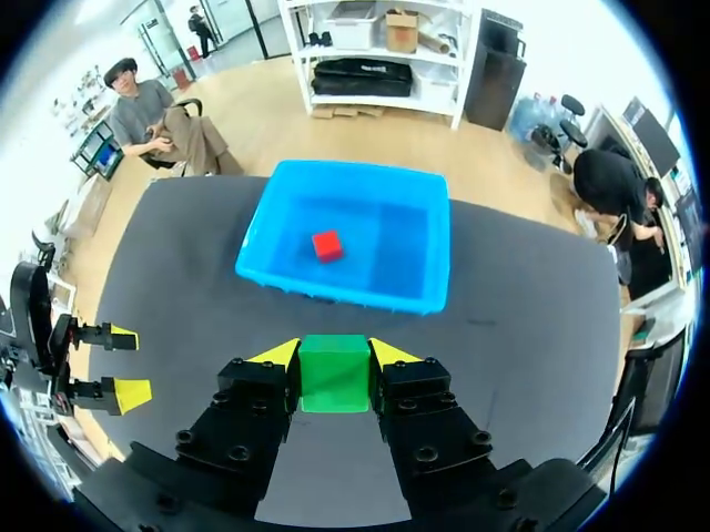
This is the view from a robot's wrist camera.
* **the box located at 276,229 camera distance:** 31.7 centimetres
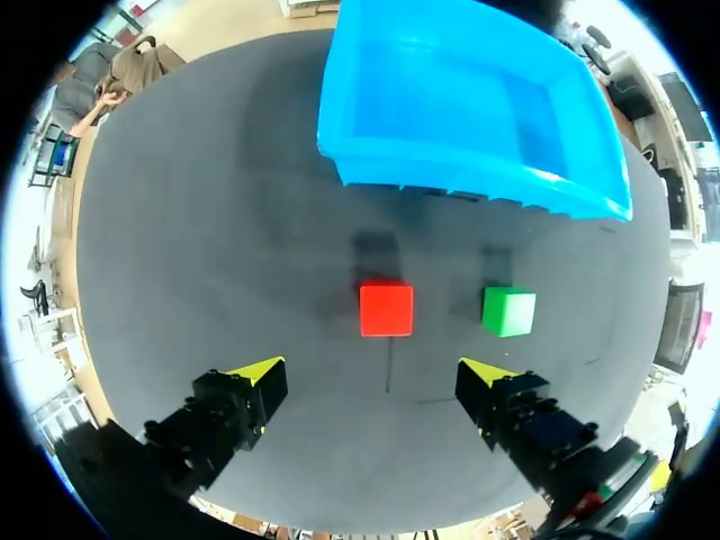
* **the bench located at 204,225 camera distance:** 14.8 centimetres
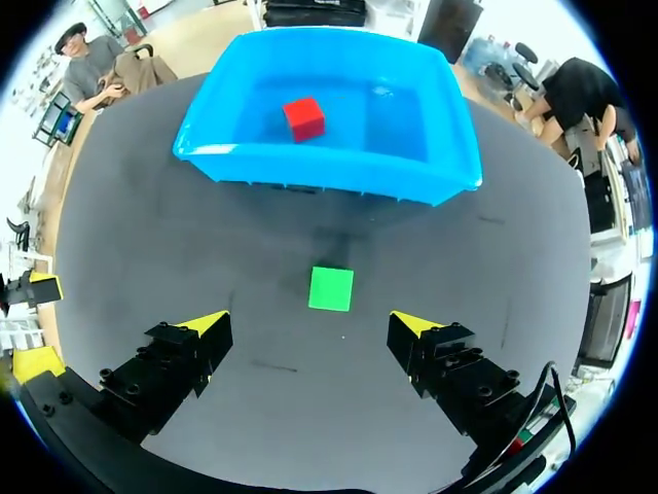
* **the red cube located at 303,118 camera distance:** 16.7 centimetres
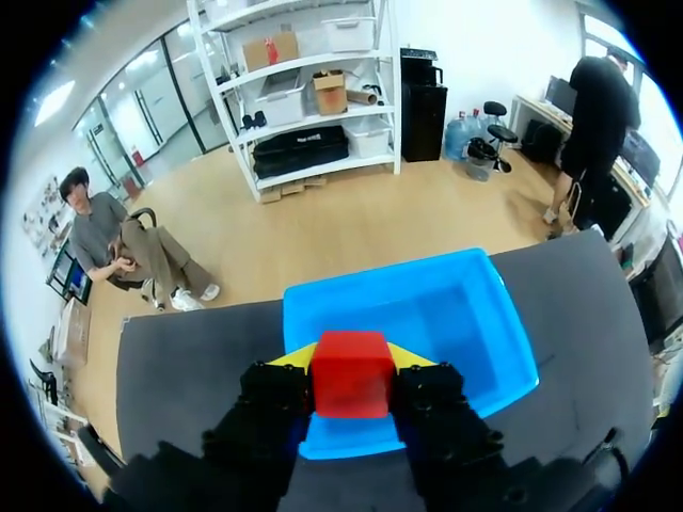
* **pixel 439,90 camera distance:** 117.7 centimetres
